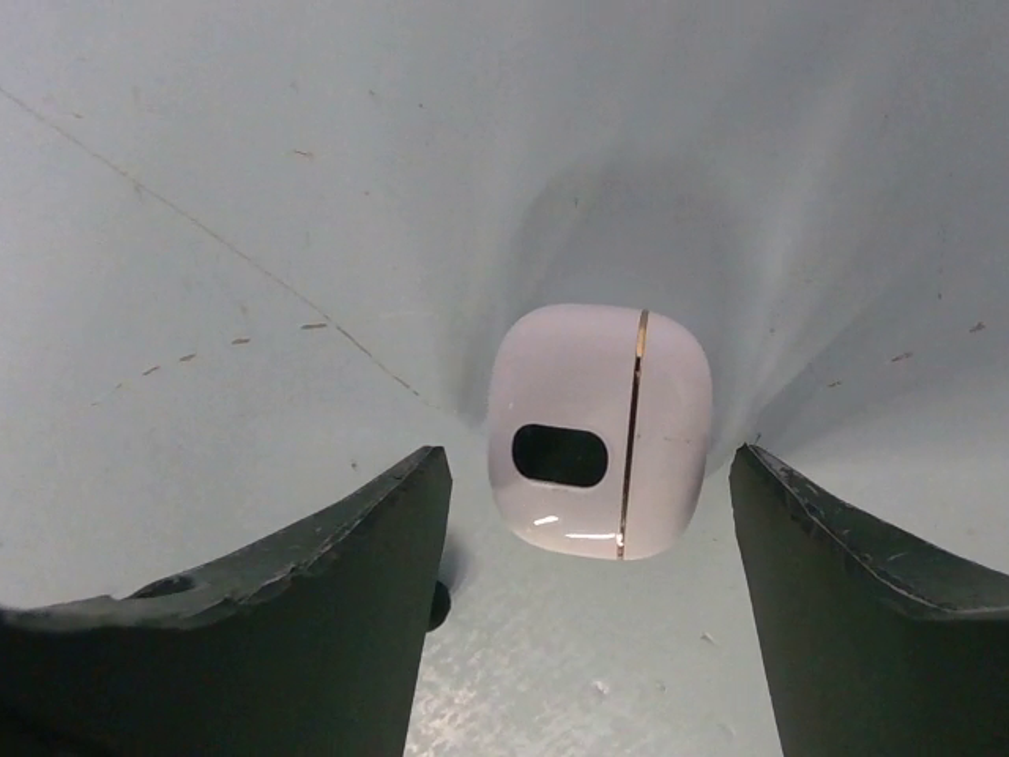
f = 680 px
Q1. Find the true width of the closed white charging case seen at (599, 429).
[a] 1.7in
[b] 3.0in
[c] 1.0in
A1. a

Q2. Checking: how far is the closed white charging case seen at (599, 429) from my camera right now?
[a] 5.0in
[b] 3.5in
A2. a

